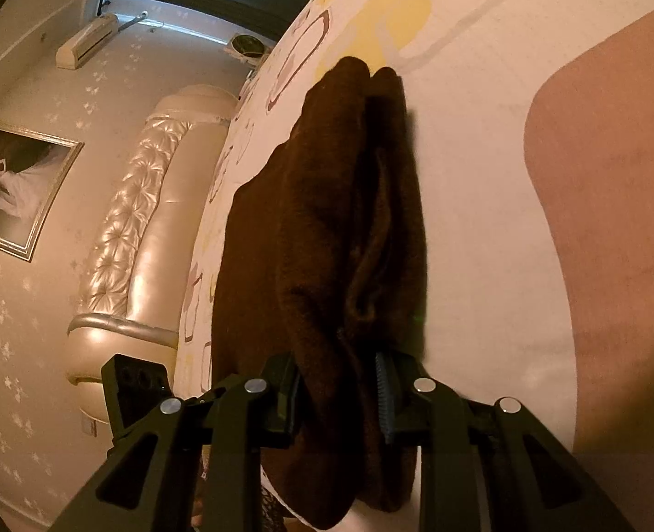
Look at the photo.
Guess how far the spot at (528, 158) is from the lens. The camera is 7.2 cm from the spot at (528, 158).
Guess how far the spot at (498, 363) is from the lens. The camera is 7.0 cm from the spot at (498, 363).
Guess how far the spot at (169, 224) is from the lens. The camera is 120.6 cm from the spot at (169, 224).
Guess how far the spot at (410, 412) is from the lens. The camera is 7.0 cm from the spot at (410, 412).
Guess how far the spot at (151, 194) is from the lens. The camera is 123.6 cm from the spot at (151, 194).
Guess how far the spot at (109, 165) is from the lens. The camera is 134.6 cm from the spot at (109, 165).
